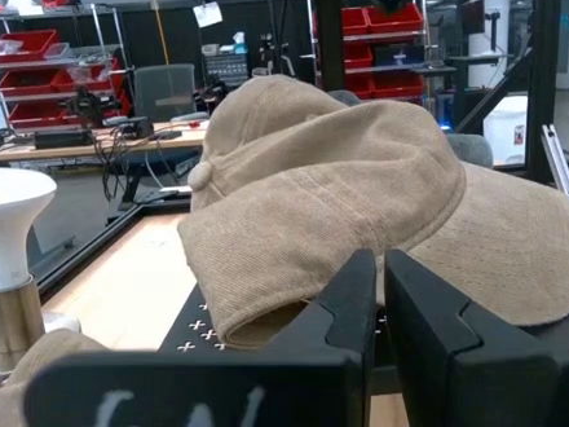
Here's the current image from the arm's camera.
Consider two statements: the stitched brim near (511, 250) is to the right of the tan hat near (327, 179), and the stitched brim is to the left of the tan hat. Which statement fails, the second claim or the first claim?
=> the second claim
If you spun the picture half a turn, which of the stitched brim or the tan hat would sit lower in the frame?
=> the tan hat
To back away from the stitched brim, should the gripper move toward the right or left side of the image?
=> left
